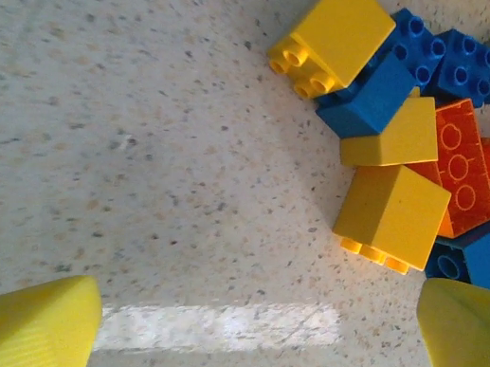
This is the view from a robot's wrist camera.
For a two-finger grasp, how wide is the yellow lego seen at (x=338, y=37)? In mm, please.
31 mm or so.
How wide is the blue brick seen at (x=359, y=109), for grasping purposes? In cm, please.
That'd be about 2.3 cm.
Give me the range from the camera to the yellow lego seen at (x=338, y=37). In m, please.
About 0.148 m.
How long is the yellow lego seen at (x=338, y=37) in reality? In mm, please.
48 mm or so.
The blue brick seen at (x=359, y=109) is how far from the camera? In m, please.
0.153 m, roughly.
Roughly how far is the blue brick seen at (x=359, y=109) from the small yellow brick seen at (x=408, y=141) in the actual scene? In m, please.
Roughly 0.027 m.
